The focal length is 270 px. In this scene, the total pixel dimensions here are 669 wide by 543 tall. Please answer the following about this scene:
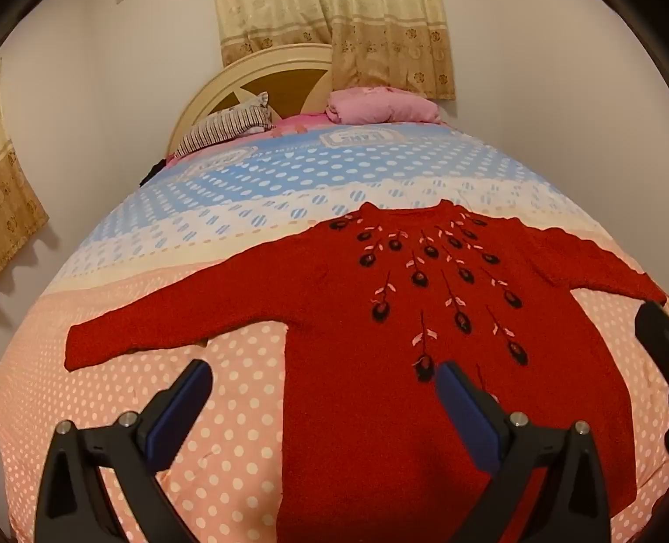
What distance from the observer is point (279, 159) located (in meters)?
0.78

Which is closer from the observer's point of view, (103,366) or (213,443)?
(213,443)

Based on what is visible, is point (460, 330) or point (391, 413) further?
point (460, 330)

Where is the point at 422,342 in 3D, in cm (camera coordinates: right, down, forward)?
(8.3, 6.6, 23.7)

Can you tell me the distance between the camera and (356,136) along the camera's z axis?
936 millimetres

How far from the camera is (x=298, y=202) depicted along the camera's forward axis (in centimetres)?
49.7

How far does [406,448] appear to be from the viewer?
0.16m

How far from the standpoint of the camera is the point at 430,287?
0.962ft

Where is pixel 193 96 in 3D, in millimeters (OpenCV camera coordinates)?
(-937, -1212, 1344)

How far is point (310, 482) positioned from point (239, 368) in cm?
12.6

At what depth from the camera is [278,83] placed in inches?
53.54

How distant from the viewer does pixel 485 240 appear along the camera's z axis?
360mm

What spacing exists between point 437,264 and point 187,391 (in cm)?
31.3

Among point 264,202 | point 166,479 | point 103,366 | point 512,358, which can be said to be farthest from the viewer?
point 264,202

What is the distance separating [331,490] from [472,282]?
0.27 metres

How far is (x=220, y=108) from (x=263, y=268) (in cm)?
165.7

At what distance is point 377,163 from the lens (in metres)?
0.66

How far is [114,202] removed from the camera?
1.46m

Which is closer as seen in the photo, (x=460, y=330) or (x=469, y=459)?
(x=469, y=459)

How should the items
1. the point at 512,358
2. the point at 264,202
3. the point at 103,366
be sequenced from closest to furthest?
the point at 512,358, the point at 103,366, the point at 264,202

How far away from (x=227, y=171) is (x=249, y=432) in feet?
2.69

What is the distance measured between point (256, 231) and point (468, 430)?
0.43m

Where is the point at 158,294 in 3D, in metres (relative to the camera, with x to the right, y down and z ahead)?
(-0.264, 0.032, 0.340)
